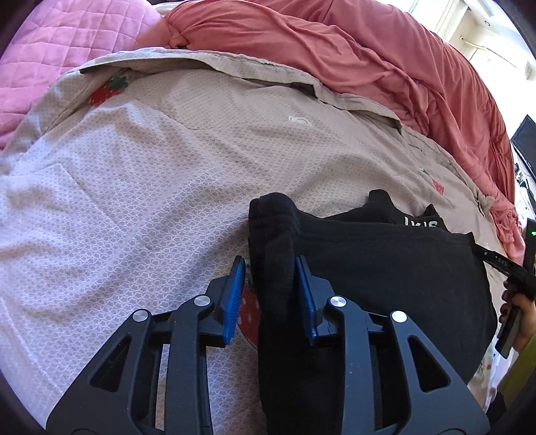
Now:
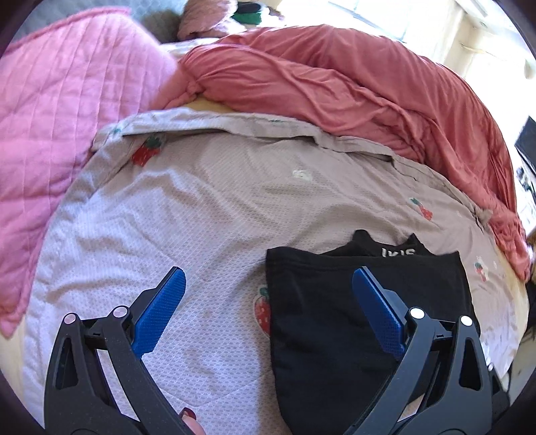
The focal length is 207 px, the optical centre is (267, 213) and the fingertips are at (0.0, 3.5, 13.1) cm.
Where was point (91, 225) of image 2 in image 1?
[26, 175]
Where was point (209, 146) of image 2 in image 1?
[183, 80]
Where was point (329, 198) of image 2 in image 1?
[336, 147]
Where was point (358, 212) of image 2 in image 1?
[373, 169]
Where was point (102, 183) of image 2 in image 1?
[50, 126]
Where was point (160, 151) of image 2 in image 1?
[124, 90]
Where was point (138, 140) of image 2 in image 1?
[100, 77]
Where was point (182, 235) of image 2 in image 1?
[127, 181]
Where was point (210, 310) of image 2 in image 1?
[154, 300]
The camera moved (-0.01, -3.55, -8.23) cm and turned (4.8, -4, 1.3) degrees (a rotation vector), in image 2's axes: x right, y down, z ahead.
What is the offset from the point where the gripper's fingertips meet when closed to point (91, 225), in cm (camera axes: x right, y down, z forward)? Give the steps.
Same point in image 1: (26, 175)
Lens distortion: too large to triangulate
Estimated depth ≈ 18.0 cm
Right of the camera ≈ -21.0 cm
Down from the camera ≈ 1.4 cm
From the fingertips = (right, down, depth) - fingertips = (-21.0, 1.4, 18.0) - (0.0, 3.5, 13.1) = (-21.0, -2.1, 4.9) cm
Between the fingers? no
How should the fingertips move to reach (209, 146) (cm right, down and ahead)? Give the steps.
Same point in image 1: (183, 80)
Lens distortion: too large to triangulate
Estimated depth ≈ 29.3 cm
Right of the camera ≈ -8.8 cm
Down from the camera ≈ -10.3 cm
From the fingertips = (right, down, depth) - fingertips = (-8.8, -10.3, 29.3) - (0.0, 3.5, 13.1) = (-8.8, -13.8, 16.2) cm
Between the fingers? no
